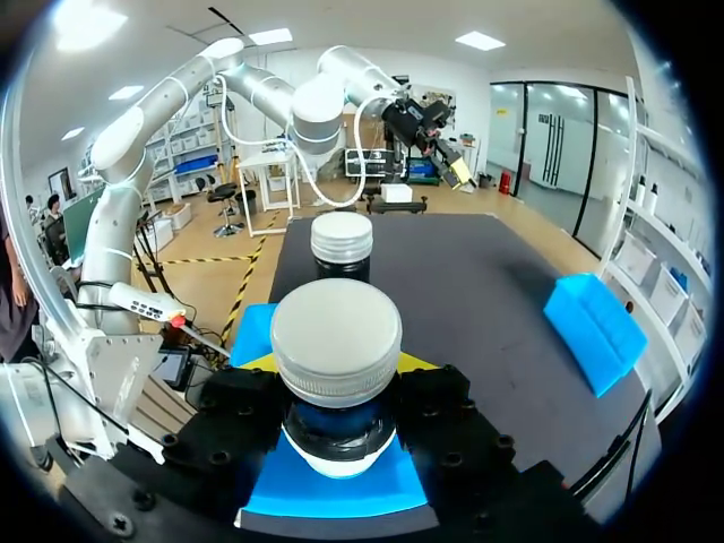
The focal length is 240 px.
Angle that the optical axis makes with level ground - 36°
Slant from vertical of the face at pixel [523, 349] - 90°
